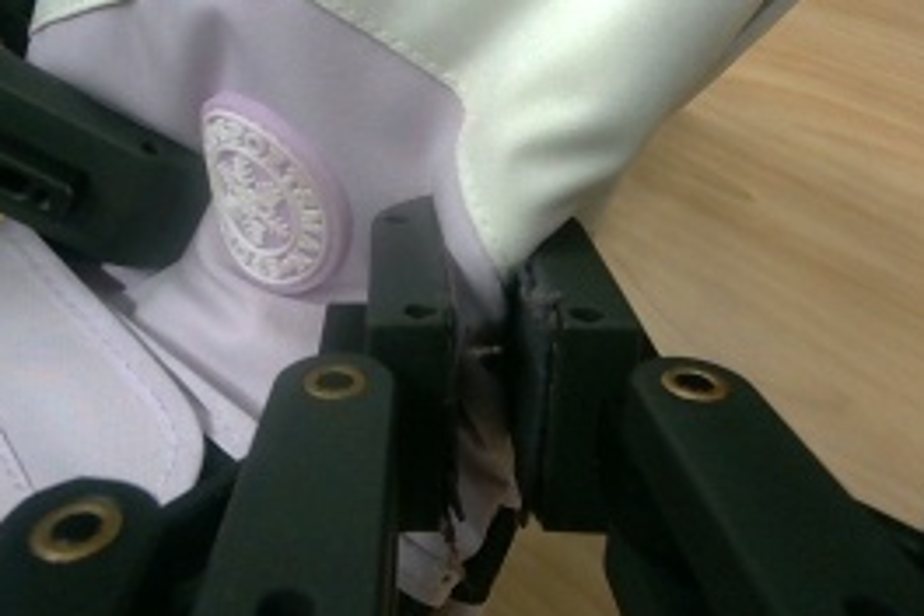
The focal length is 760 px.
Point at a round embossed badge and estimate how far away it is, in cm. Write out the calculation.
Pixel: (278, 201)
Endpoints: (254, 101), (301, 288)
Size in pixels = sqrt((301 - 254)**2 + (288 - 101)**2) = 193 px
Real size ~ 2.9 cm
Distance = focal length * real size / size in pixels = 760 * 2.9 / 193 = 11.4 cm
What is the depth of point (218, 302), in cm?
12.7
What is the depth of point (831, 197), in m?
0.304
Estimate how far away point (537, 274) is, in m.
0.092
